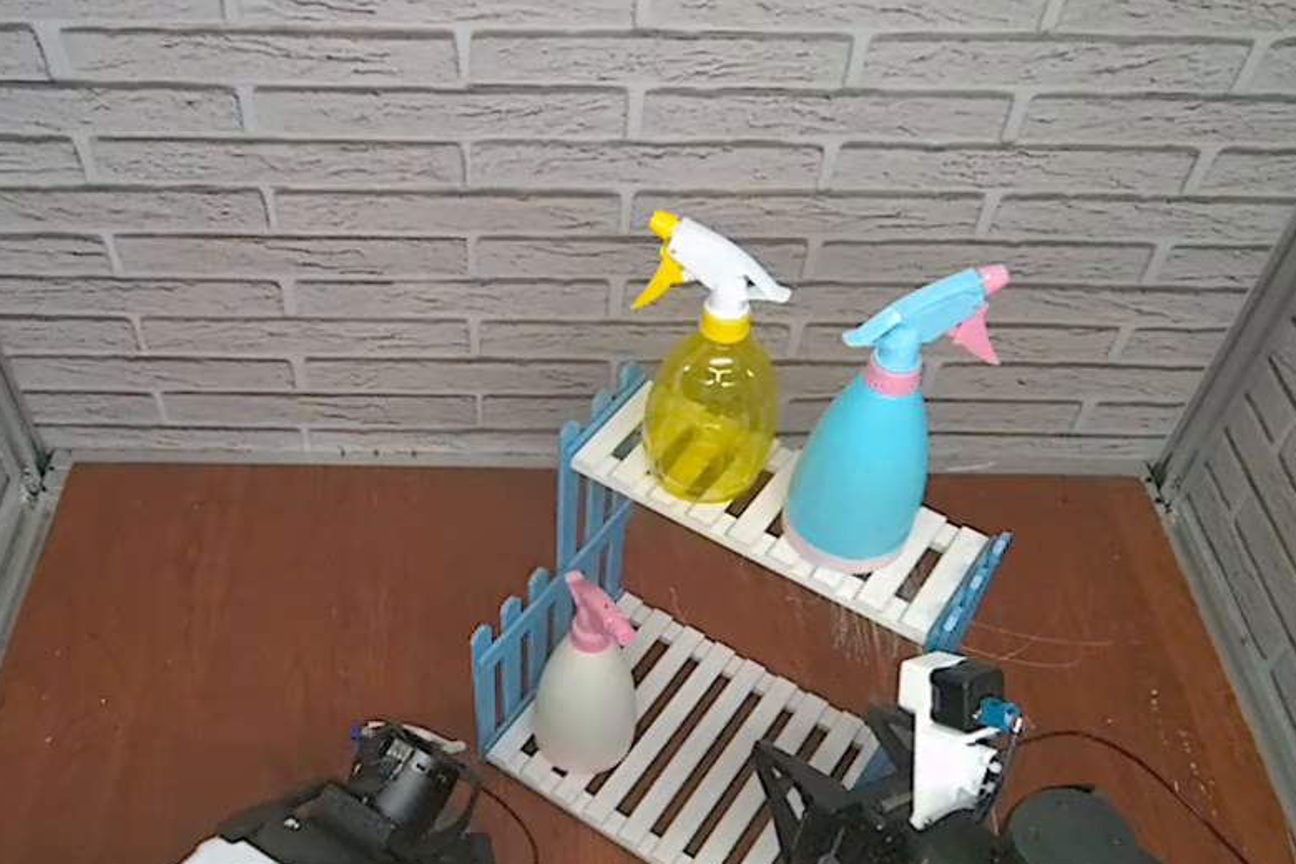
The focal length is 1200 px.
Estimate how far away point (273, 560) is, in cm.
116.2
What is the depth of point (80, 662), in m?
1.085
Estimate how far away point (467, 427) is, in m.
1.240
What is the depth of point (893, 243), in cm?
107.4
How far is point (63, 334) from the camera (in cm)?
115.4
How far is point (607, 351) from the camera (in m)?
1.154
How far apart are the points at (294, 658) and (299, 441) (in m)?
0.276
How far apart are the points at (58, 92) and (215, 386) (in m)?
0.311
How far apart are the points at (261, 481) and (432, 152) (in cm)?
39.3
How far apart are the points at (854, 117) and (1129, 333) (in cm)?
37.6
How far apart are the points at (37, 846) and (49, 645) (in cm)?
20.8
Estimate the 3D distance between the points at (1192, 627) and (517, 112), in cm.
76.3
